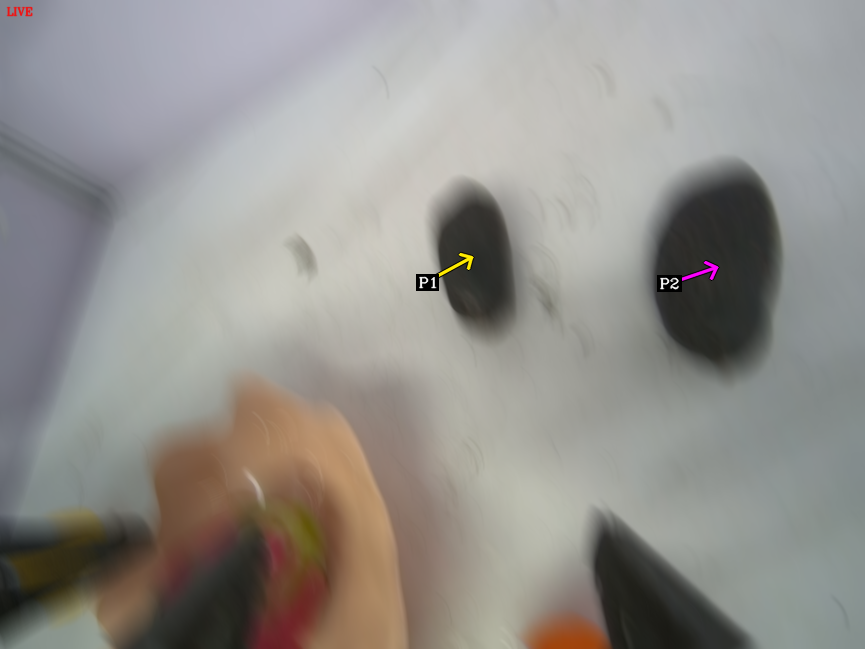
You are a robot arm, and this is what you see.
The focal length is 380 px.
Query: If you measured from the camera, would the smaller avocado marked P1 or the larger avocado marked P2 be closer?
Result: I'd say the larger avocado.
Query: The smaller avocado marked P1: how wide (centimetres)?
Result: Around 4.6 cm across.
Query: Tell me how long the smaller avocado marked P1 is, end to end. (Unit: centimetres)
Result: It's about 8.9 cm long.
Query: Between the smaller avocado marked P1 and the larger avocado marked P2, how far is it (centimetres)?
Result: roughly 12.3 cm
